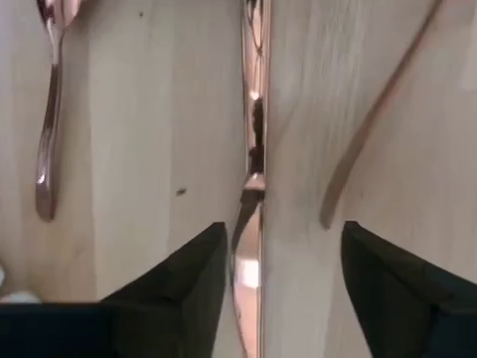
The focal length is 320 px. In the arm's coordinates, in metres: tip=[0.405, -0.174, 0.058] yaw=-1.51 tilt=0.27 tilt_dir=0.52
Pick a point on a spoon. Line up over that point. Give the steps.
Spoon: pixel (55, 21)
Where the gripper would land: (283, 201)
Offset right in the picture ~ -0.124 m
Offset up in the picture ~ 0.096 m
Picture right, in the arm's axes = (cos(yaw), sin(yaw)) = (cos(-1.51), sin(-1.51)) = (0.061, -0.998)
Picture up, in the arm's axes = (-sin(yaw), cos(yaw)) = (0.998, 0.061)
Move = offset right * picture right + offset up * picture up = -0.124 * (0.061, -0.998) + 0.096 * (0.998, 0.061) = (0.088, 0.130) m
Target = tip + move = (0.405, -0.174) + (0.088, 0.130) = (0.493, -0.044) m
Distance to move = sqrt(0.088**2 + 0.130**2) = 0.157 m
Lined up before the move (within 0.02 m)? 0.157 >= 0.02, so no
